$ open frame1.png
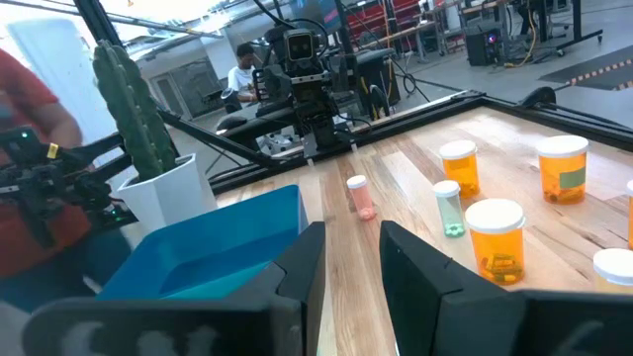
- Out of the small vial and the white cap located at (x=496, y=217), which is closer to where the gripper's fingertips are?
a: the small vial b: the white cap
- b
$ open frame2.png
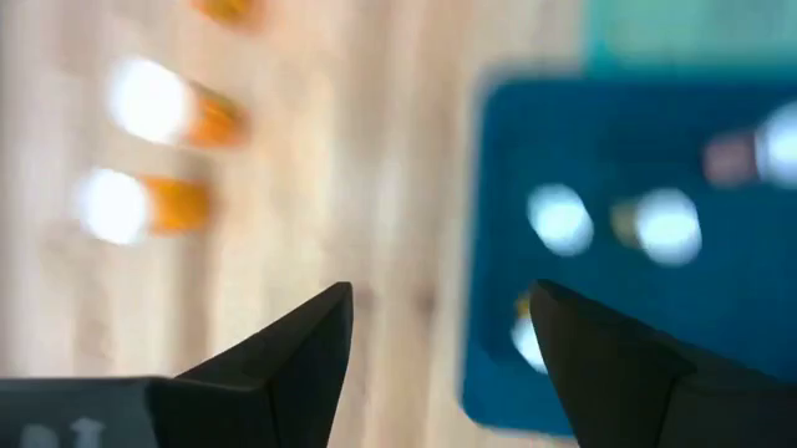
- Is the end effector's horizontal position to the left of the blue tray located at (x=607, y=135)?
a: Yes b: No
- a
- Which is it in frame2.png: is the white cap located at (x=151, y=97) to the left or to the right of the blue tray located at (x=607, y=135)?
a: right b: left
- b
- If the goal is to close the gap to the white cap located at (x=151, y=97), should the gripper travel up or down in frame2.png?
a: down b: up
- b
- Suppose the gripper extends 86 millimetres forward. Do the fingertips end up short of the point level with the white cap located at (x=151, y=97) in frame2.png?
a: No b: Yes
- b
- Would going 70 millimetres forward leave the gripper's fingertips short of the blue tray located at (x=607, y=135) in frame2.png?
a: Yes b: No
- a
